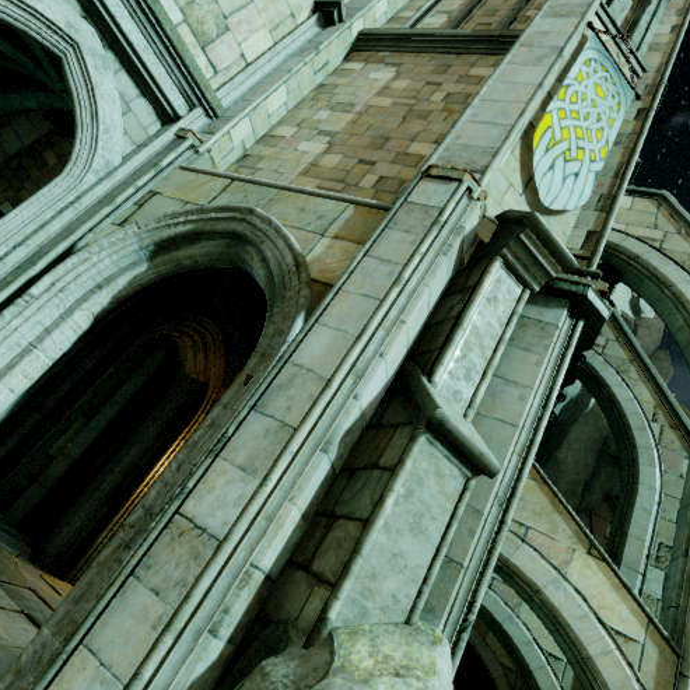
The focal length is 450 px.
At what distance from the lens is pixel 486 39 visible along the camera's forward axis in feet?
27.9

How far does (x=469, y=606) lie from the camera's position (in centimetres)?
377

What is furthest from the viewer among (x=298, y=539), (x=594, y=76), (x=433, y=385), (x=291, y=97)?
(x=291, y=97)

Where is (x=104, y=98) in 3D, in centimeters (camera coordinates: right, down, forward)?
(-340, -345, 621)

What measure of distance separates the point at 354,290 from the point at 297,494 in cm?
197

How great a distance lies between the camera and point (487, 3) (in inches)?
395

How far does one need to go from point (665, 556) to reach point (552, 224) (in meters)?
9.70

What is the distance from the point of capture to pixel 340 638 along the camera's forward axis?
8.95 ft

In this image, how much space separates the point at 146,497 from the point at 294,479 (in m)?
1.16

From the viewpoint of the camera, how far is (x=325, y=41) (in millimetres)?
8589

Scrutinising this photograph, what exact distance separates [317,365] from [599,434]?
1804cm

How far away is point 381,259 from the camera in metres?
4.52

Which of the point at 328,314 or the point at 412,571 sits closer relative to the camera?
the point at 412,571

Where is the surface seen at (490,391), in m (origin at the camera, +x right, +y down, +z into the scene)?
(1.52, 0.50, 4.85)

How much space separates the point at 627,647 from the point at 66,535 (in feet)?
30.4

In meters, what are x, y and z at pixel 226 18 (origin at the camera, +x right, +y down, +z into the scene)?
(-2.02, -5.44, 7.62)

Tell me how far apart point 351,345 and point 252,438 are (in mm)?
1150

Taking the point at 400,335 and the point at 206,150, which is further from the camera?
the point at 206,150

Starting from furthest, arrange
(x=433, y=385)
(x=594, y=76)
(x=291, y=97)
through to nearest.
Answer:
1. (x=291, y=97)
2. (x=594, y=76)
3. (x=433, y=385)

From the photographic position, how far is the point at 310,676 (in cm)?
243

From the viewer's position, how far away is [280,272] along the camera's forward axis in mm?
4746

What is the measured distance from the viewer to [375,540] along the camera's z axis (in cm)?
315

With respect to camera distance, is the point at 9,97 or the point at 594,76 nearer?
the point at 594,76
